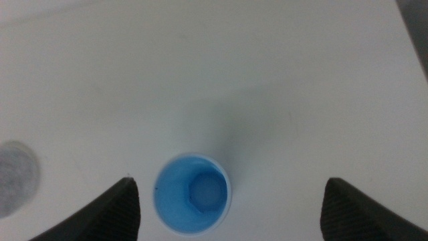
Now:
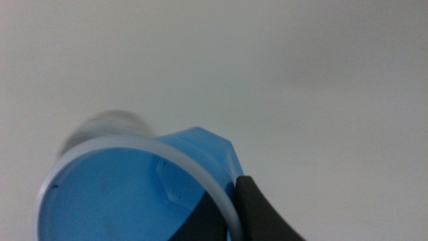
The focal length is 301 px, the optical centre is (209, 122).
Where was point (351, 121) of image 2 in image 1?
[151, 92]
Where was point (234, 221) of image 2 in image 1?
on the gripper
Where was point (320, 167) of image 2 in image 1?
[141, 126]
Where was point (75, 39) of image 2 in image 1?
out of view
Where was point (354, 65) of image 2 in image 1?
[143, 61]
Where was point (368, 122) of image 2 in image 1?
[161, 89]
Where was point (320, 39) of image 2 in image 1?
[121, 54]
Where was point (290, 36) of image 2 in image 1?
[104, 58]
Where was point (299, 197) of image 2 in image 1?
[134, 149]
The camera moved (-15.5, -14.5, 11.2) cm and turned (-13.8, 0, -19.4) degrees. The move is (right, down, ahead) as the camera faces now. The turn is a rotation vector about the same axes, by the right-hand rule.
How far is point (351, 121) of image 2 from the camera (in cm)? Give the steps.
Match in image 1: (151, 92)
Lens distortion: small
Corrected for the turn = (151, 92) rotated by (13.8, 0, 19.4) degrees = (174, -2)
Shift in x = 174 - 351 = -177 px
Pixels from centre = 174 - 209 = -35 px
Depth = (focal length * move right - pixels from centre * move ahead) / shift = (301 * (-15.5) - (-35) * 11.2) / (-177) = (-4665.5 - (-392)) / (-177) = -4273.5 / (-177) = 24.1 cm
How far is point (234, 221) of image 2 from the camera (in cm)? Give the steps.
Match in image 1: it moves with the camera, so can't triangulate
Depth by eye ≈ 9.1 cm
